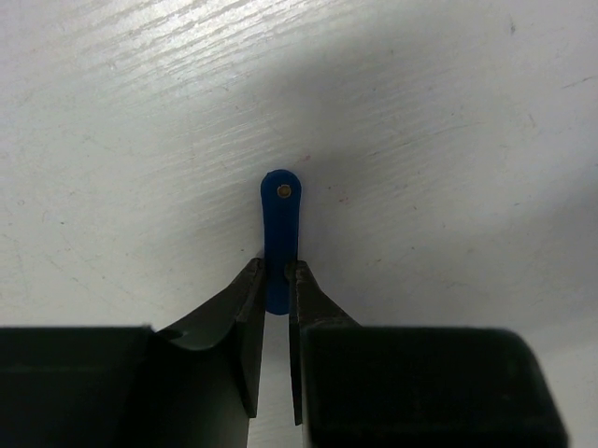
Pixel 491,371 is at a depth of 3.1 centimeters.
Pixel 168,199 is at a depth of 13.8 centimeters.
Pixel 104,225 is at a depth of 14.2 centimeters.
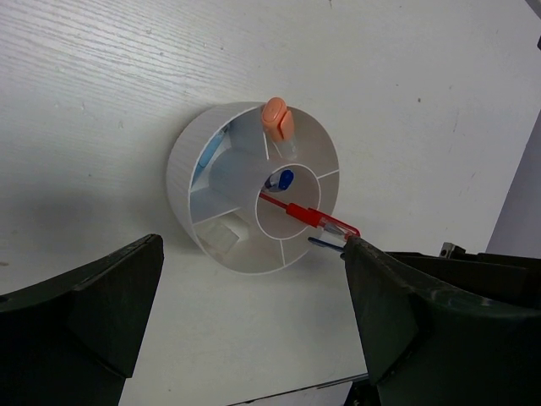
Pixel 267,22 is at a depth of 33.4 centimeters.
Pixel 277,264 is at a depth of 31.2 centimeters.
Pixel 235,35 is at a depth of 32.2 centimeters.
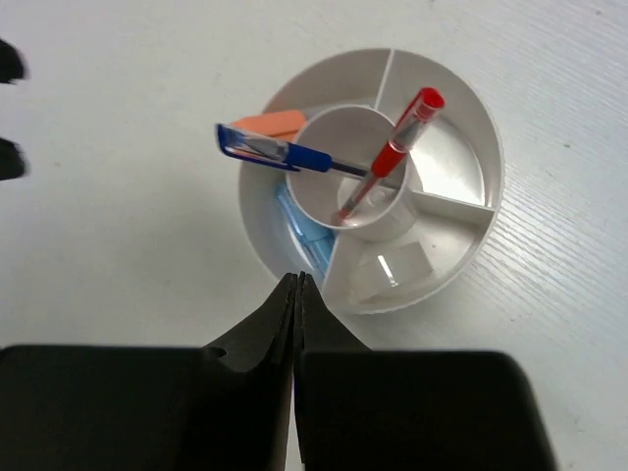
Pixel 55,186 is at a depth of 42.1 centimeters.
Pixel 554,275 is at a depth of 25.8 centimeters.
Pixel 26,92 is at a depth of 44.7 centimeters.
